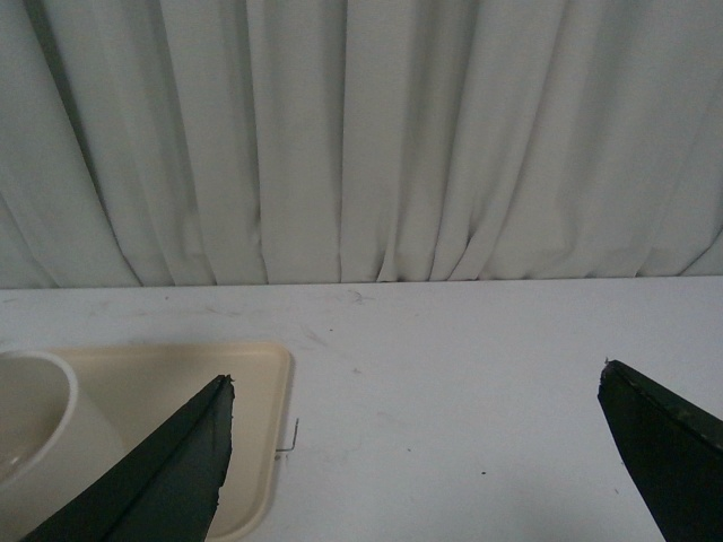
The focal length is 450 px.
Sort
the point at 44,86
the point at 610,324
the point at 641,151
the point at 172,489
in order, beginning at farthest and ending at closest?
the point at 610,324
the point at 641,151
the point at 44,86
the point at 172,489

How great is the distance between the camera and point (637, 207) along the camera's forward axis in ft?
1.832

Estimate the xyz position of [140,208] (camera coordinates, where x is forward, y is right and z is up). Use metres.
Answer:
(0.544, -0.269, 0.083)

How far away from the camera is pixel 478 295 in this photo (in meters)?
0.604

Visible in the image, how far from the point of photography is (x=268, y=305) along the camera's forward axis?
58.6cm

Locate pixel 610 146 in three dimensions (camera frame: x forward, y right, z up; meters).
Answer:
(0.509, 0.284, 0.149)

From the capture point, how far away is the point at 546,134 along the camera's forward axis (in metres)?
0.503

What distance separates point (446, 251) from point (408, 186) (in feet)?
0.356

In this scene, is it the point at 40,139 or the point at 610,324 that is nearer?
the point at 40,139

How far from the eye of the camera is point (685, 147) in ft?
1.657

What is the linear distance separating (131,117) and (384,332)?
36.1 centimetres

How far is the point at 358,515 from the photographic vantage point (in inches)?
13.46

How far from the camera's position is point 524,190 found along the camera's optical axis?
54.3 centimetres

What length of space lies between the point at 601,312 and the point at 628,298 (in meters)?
0.057

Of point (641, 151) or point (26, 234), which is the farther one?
point (26, 234)

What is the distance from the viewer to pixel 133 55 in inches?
17.15

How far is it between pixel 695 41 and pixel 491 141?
0.211 metres

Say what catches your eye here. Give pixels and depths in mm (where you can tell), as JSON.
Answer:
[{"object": "mug", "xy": [35, 434]}, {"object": "plate", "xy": [191, 373], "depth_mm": 478}]
